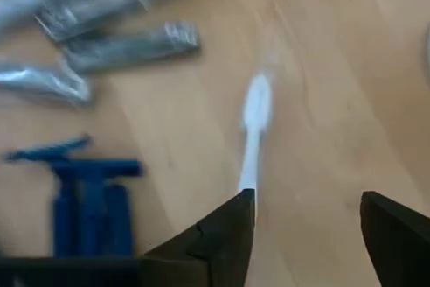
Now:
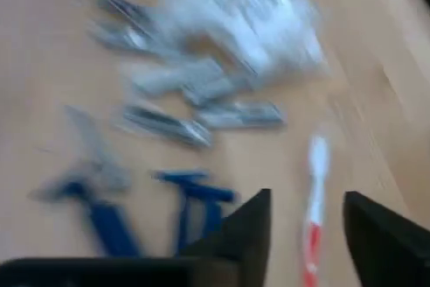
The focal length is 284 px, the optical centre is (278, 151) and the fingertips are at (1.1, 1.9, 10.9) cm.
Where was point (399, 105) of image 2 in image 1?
[374, 2]
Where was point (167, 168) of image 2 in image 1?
[27, 143]
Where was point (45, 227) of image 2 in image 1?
out of view
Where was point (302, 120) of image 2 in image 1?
[229, 41]
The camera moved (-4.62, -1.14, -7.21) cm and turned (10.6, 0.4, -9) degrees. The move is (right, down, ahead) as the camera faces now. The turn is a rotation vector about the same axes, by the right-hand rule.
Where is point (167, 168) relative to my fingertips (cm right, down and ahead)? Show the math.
Match in image 1: (27, 143)
Lens distortion: small
Corrected for the turn = (27, 143) rotated by (-10.6, -0.4, 9) degrees = (24, 156)
Shift in x = 24 - 167 = -143 px
Pixels from centre = 24 - 278 = -254 px
Depth = (focal length × move right - pixels from centre × move ahead) / shift = (284 × (-4.62) - (-254) × (-7.21)) / (-143) = (-1312.08 - 1831.34) / (-143) = -3143.42 / (-143) = 22.0 cm
Right of the camera = (x - centre x) × depth / focal length = (167 - 278) × 22.0 / 284 = -8.6 cm
Down from the camera = (y - centre y) × depth / focal length = (168 - 151) × 22.0 / 284 = 1.3 cm
From the fingertips = (right, down, depth) - fingertips = (-8.6, 1.3, 22.0) - (1.1, 1.9, 10.9) = (-9.7, -0.6, 11.1) cm
Between the fingers? no
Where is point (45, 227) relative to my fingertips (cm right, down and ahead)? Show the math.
Match in image 1: out of view, so can't triangulate
Depth ≈ 18.8 cm
Right of the camera ≈ -15.6 cm
Down from the camera ≈ 5.1 cm
From the fingertips = (right, down, depth) - fingertips = (-15.6, 5.1, 18.8) - (1.1, 1.9, 10.9) = (-16.7, 3.2, 7.9) cm
Between the fingers? no
